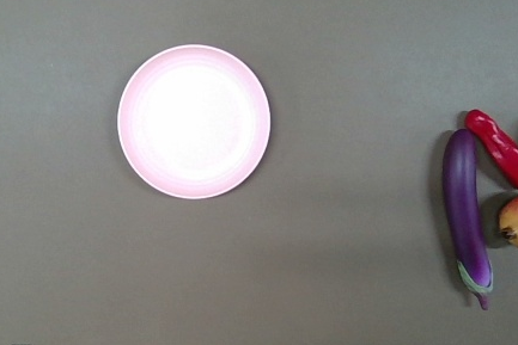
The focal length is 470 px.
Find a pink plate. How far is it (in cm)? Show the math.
Position in the image: (194, 114)
Endpoints: (193, 45), (193, 198)
Size in pixels = 198 - 45 = 153 px
Actual size ≈ 19.8 cm
Distance from the camera = focal length · actual size / size in pixels = 470 · 19.8 / 153 = 60.8 cm
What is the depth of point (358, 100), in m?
0.621
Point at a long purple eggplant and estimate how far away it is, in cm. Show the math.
Position in the image: (461, 191)
Endpoints: (454, 131), (476, 297)
Size in pixels = √((476 - 454)² + (297 - 131)²) = 167 px
Actual size ≈ 23.3 cm
Distance from the camera = focal length · actual size / size in pixels = 470 · 23.3 / 167 = 65.6 cm
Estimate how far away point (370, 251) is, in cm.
65.2
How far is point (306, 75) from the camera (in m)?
0.616
